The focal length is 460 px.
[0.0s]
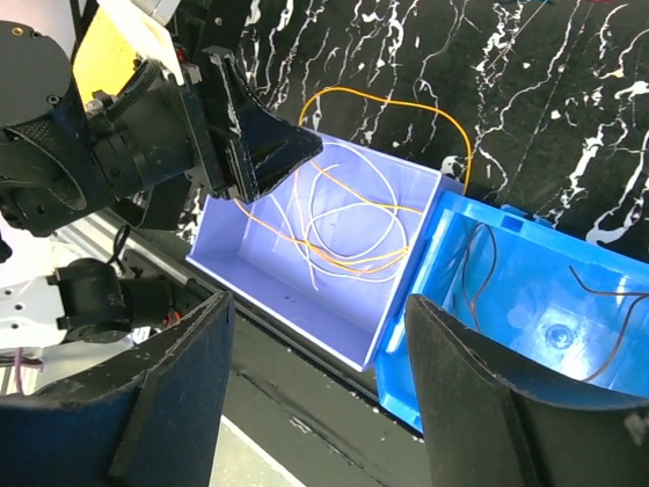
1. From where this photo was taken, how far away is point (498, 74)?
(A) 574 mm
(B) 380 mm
(B)
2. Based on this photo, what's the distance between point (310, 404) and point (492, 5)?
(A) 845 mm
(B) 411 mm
(B)
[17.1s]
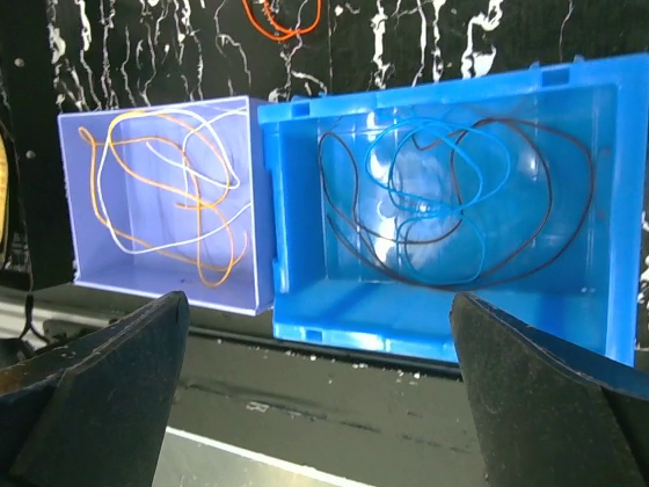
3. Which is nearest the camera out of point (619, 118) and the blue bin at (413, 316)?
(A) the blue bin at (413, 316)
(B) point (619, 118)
(B)
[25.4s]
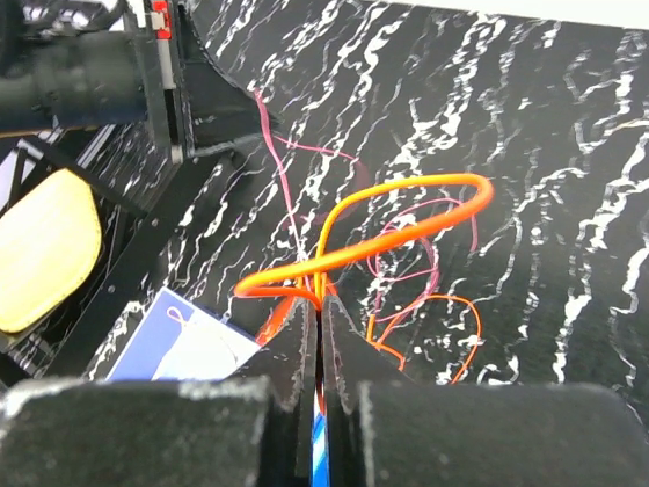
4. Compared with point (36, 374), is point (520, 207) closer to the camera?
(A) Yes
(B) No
(A)
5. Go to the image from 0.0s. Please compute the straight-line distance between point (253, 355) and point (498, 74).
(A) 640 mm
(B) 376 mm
(B)
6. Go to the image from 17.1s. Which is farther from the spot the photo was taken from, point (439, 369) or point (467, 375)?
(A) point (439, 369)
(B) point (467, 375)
(A)
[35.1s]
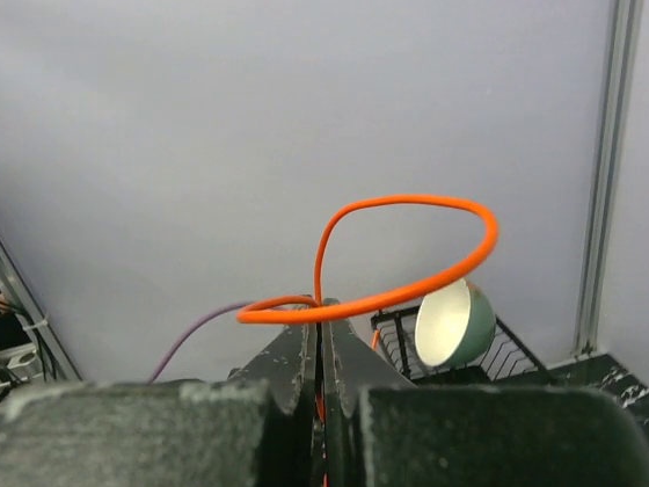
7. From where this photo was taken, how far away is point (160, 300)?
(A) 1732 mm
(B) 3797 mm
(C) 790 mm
(C)
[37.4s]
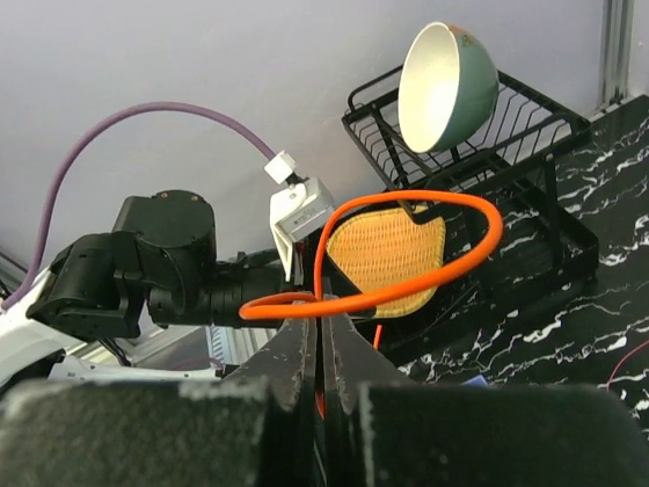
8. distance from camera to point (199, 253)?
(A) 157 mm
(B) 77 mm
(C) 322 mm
(C)
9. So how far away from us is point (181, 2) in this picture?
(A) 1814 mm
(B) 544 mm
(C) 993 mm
(B)
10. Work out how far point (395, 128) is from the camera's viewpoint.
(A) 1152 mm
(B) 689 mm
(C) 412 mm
(B)
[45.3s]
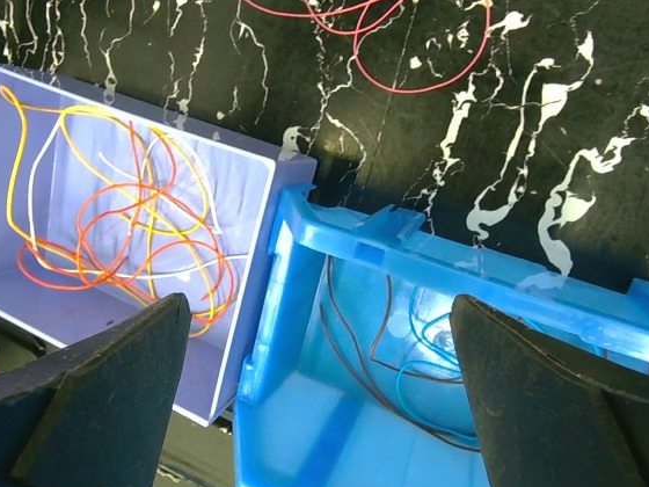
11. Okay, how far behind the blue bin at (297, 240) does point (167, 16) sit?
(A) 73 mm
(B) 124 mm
(B)
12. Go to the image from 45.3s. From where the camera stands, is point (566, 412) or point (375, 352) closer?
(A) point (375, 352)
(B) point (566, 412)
(B)
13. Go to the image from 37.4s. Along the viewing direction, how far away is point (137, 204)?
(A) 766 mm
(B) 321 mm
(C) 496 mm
(B)
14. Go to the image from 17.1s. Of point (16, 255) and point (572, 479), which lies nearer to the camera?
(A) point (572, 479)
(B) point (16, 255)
(A)
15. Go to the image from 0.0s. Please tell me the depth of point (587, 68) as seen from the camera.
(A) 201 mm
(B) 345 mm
(B)
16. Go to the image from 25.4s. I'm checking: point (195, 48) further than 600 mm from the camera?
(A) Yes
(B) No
(B)
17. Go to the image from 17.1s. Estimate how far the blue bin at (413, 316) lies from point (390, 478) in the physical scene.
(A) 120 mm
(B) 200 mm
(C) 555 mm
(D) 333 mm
(B)
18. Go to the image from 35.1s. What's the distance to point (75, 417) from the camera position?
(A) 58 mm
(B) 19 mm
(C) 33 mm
(C)
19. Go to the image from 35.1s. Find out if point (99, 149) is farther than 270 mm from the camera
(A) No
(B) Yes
(B)
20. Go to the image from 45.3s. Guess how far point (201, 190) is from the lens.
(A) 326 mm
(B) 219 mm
(A)
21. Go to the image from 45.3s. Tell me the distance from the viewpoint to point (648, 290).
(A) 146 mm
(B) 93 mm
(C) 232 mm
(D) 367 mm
(C)
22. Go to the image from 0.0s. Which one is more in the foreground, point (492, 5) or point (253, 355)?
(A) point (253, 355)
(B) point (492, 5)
(B)
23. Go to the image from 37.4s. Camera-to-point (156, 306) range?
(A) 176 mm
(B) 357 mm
(B)
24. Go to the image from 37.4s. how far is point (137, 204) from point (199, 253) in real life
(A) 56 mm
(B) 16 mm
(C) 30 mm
(A)
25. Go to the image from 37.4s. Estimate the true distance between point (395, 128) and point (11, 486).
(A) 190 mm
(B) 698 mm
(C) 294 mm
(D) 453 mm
(B)
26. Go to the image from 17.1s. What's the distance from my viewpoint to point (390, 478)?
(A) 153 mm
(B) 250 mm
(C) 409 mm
(C)
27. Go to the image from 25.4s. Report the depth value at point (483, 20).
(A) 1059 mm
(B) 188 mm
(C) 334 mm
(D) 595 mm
(D)
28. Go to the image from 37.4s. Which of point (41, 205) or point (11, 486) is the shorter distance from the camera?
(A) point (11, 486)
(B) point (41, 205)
(A)
